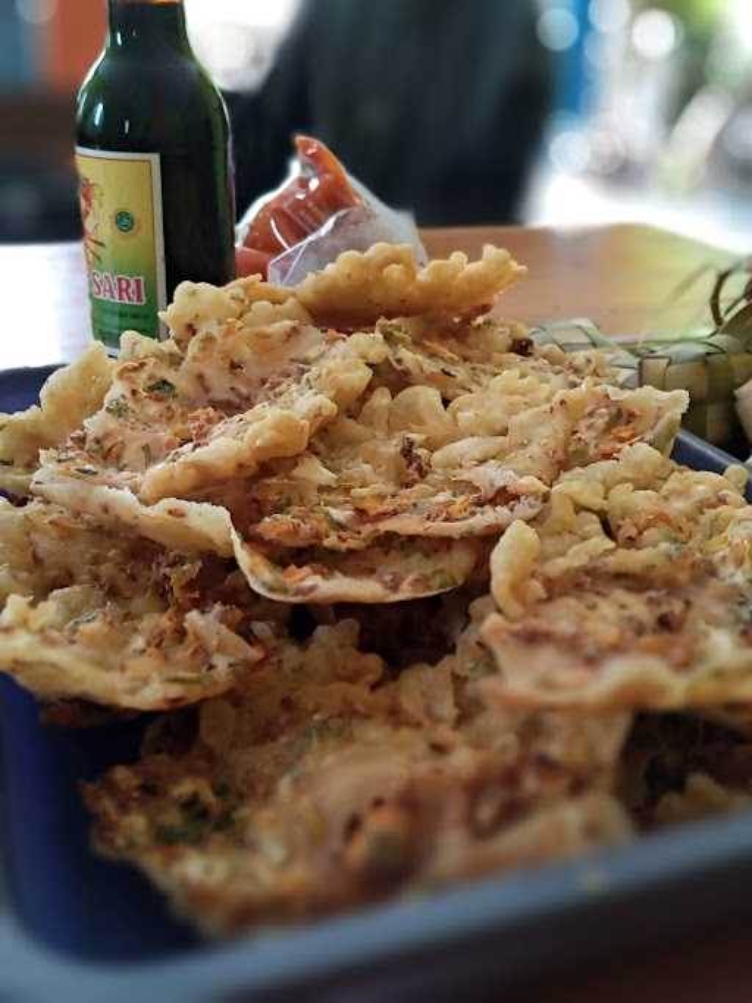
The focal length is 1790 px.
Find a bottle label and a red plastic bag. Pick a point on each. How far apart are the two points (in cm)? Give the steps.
Bottle label: pixel (122, 241), depth ≈ 66.9 cm
Red plastic bag: pixel (316, 219), depth ≈ 77.0 cm
Gap across the image ≈ 7.3 cm
Depth gap = 77.0 - 66.9 = 10.1 cm
Distance = √(gap across the image² + depth gap²) = √(7.3² + 10.1²) = 12.5 cm
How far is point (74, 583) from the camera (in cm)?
49.9
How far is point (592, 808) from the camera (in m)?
0.406
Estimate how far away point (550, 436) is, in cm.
51.9
